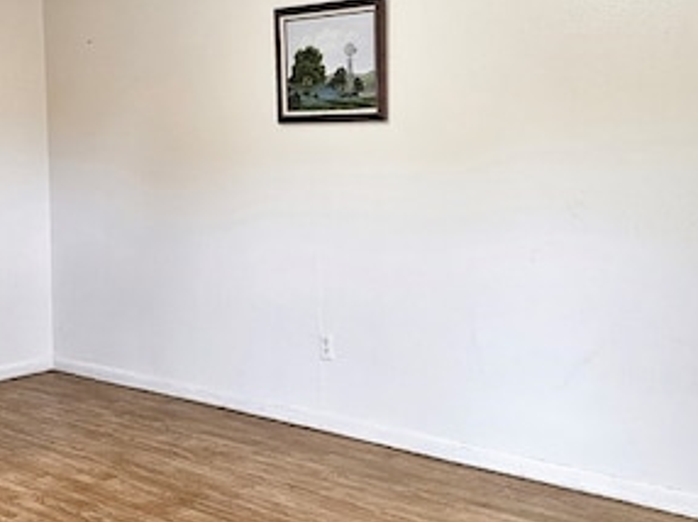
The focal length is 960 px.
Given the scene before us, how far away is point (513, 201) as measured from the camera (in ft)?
12.8

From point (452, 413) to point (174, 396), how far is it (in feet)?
5.62

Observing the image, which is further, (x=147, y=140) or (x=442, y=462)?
(x=147, y=140)

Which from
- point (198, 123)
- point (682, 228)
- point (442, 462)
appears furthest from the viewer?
point (198, 123)

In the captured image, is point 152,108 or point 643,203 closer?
point 643,203

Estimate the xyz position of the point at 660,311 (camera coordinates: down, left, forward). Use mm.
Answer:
(177, -1114, 3594)

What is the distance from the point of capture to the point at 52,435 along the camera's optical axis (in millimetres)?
4484

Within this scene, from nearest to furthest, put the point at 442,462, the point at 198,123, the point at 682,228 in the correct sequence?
the point at 682,228
the point at 442,462
the point at 198,123

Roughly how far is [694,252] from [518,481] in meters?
1.13

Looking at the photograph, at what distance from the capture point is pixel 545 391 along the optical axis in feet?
12.8

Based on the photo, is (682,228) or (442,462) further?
(442,462)

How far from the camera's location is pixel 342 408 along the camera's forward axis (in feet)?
14.9

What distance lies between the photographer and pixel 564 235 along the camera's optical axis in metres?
3.78

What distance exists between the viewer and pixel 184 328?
16.9ft

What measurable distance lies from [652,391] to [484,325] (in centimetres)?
71

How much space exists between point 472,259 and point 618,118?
2.69 ft

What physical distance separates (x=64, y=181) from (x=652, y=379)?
3.56m

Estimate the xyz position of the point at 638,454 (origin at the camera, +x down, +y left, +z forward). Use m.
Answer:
(0.71, -1.06, 3.68)

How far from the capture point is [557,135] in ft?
12.3

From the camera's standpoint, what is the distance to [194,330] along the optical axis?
510 cm

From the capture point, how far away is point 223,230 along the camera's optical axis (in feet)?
16.1

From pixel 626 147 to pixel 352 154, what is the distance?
126cm

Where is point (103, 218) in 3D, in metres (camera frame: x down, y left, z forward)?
(-0.25, 1.41, 5.44)
